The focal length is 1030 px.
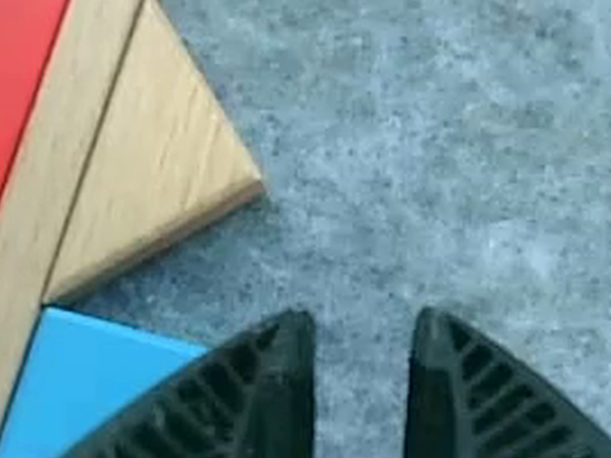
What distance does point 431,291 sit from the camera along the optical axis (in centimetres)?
14.9

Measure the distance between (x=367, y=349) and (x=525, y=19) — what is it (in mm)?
56

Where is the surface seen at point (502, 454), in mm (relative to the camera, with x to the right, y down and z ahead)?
(19, 22, 101)

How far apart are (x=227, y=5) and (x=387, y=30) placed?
25 millimetres

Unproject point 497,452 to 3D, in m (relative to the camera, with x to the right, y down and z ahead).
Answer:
(0.019, 0.022, 0.102)

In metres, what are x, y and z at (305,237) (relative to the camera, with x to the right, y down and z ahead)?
(0.000, 0.001, 0.151)

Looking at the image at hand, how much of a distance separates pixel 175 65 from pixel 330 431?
0.184 feet

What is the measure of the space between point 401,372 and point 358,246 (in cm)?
1.9

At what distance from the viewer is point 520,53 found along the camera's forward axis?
15.4 centimetres

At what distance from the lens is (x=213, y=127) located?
0.478ft

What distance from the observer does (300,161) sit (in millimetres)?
154

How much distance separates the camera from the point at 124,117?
0.147 m

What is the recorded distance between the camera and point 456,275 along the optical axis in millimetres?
149

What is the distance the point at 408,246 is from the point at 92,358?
0.152 feet

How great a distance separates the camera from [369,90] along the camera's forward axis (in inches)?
6.10

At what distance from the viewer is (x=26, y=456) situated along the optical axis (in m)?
0.139

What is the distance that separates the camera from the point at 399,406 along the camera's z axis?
146mm
